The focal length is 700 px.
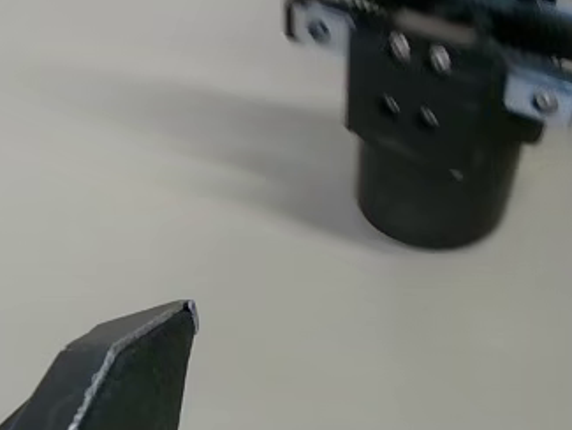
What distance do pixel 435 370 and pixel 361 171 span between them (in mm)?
61

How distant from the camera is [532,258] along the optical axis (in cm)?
18.8

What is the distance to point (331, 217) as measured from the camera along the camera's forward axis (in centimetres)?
20.1

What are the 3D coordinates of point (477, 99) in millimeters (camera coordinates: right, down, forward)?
(43, -26, 155)

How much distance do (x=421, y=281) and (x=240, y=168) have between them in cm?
6.7

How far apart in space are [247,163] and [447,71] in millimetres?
80

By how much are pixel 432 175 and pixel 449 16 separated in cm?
3.8

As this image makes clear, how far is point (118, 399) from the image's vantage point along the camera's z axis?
0.075m

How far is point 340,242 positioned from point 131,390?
0.121 meters

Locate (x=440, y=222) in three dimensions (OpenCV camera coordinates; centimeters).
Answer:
(4.2, 0.2, 18.6)

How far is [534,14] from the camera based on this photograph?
169mm

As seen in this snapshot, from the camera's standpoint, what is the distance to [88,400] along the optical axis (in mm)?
70

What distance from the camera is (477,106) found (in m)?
0.156

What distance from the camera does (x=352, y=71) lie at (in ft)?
0.559

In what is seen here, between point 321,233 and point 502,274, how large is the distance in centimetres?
5.2

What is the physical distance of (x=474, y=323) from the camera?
17.2cm

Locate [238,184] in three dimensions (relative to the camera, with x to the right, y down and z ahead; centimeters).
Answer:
(-1.4, -0.9, 21.1)

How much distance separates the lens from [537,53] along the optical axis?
0.170 m
